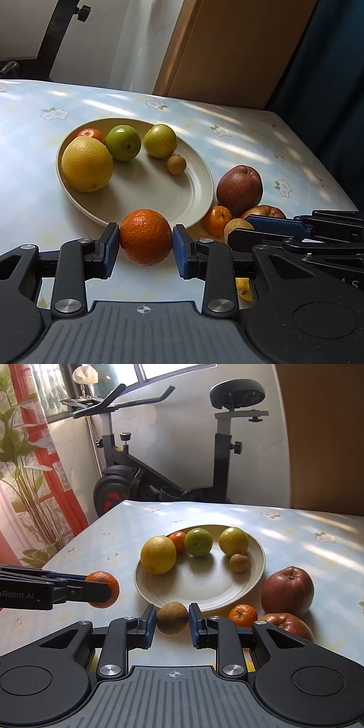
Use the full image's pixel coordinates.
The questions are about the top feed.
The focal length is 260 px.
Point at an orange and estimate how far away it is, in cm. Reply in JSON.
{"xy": [146, 237], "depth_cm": 14.7}
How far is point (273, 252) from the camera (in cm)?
9.2
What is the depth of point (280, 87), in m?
0.639
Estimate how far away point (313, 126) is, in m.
0.610
